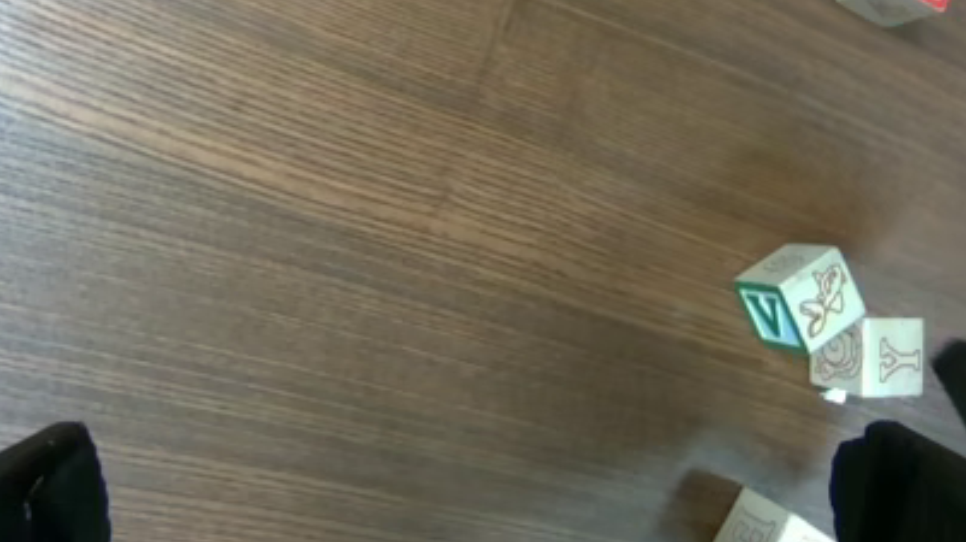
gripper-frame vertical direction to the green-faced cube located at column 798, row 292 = down
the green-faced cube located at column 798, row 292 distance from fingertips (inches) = 9
